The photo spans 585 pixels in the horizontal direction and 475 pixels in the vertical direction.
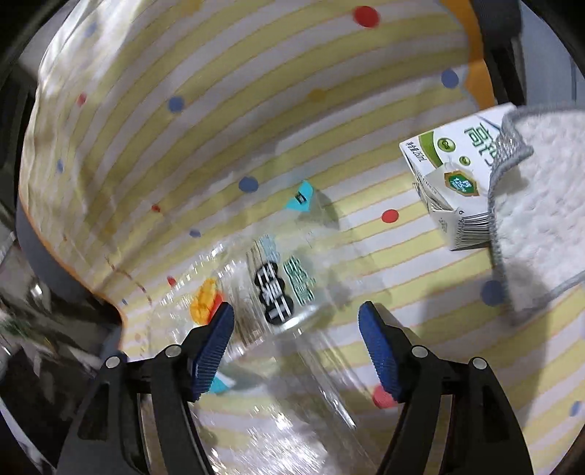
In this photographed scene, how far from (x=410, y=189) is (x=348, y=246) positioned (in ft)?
0.185

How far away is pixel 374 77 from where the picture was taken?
8.2 cm

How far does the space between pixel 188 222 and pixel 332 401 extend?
0.476 ft

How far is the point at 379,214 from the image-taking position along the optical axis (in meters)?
0.138

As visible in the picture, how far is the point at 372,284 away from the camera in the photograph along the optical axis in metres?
0.123

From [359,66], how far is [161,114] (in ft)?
0.352

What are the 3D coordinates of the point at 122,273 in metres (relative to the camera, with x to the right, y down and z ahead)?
(-0.189, 0.028, 0.194)

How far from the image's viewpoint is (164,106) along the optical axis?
9.0cm

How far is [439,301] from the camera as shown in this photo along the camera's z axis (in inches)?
3.75

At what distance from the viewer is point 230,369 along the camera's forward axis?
12.7cm

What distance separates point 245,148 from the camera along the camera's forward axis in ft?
0.368

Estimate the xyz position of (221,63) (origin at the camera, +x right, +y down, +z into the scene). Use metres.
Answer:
(-0.036, -0.091, 0.078)

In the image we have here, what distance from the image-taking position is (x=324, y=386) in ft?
0.319

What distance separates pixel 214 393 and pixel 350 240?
0.139 meters

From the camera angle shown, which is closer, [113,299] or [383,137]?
[383,137]

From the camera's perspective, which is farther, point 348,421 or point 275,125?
point 275,125

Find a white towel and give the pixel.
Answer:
[544,205]

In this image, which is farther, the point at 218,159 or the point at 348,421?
the point at 218,159
